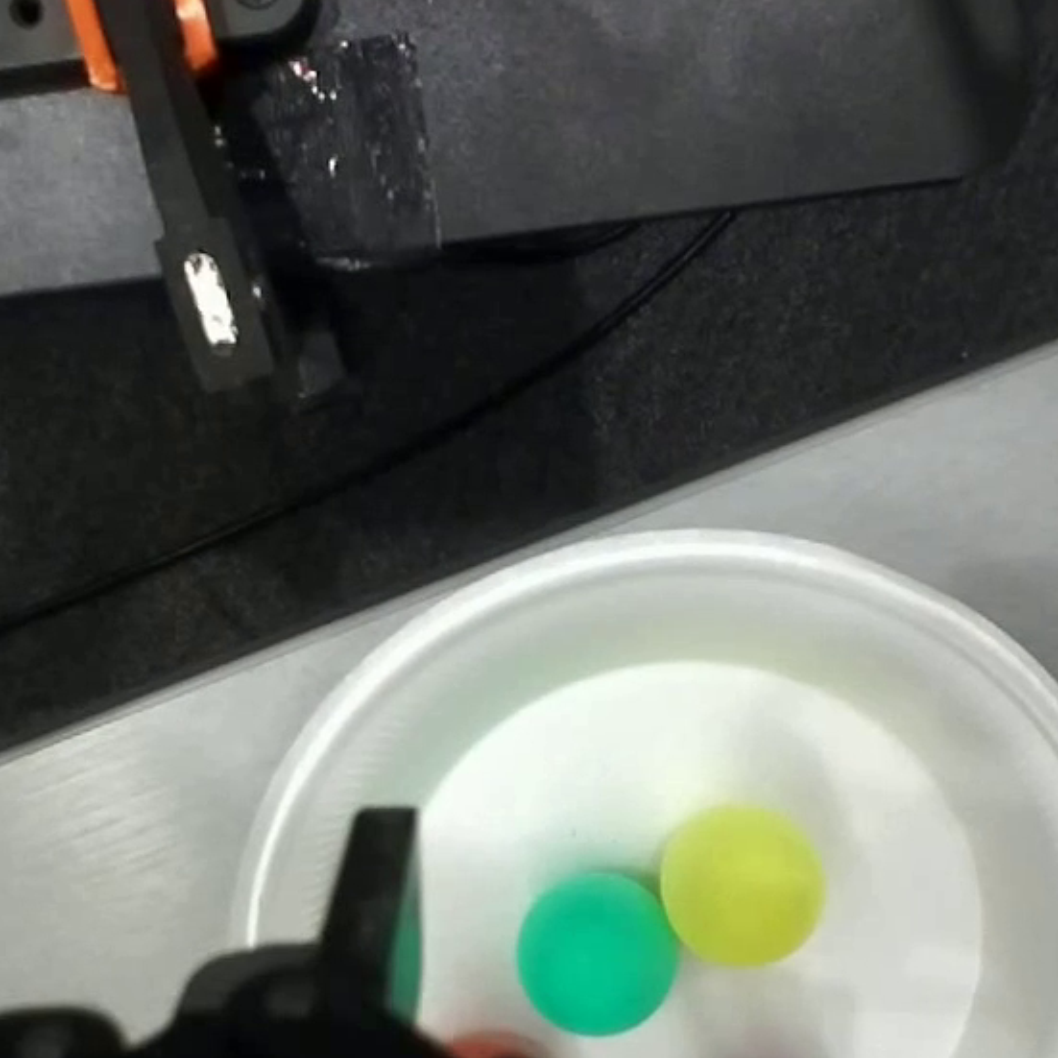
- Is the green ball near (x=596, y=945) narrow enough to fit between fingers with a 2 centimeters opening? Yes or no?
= No.
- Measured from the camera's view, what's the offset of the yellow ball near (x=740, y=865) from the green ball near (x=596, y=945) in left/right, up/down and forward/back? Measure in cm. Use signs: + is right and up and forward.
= [+3.4, +2.0, -0.5]
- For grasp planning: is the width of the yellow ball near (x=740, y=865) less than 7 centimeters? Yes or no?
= Yes.
